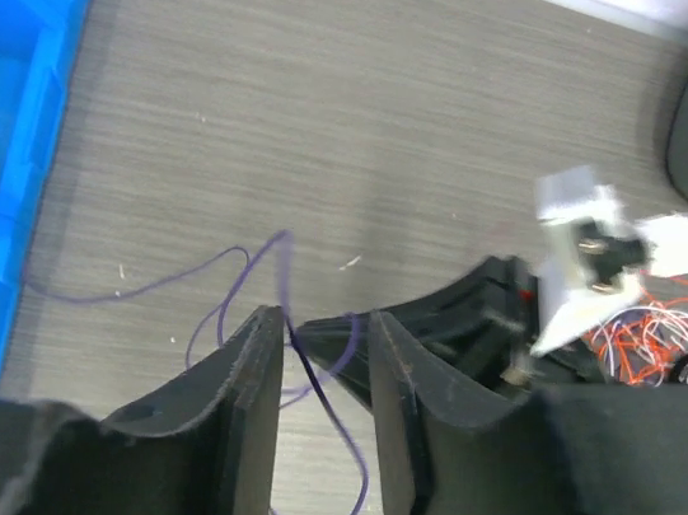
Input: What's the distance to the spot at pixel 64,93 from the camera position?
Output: The spot at pixel 64,93 has a depth from the camera of 37.4 cm.
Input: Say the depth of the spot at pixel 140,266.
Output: The spot at pixel 140,266 appears at a camera distance of 39.1 cm.
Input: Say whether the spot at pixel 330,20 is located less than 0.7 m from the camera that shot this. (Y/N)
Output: Y
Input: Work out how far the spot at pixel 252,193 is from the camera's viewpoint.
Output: Looking through the camera, the spot at pixel 252,193 is about 42.4 cm away.
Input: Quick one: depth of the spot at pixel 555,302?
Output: Along the camera's viewing axis, the spot at pixel 555,302 is 21.5 cm out.
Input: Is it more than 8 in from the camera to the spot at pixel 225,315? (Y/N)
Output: Y
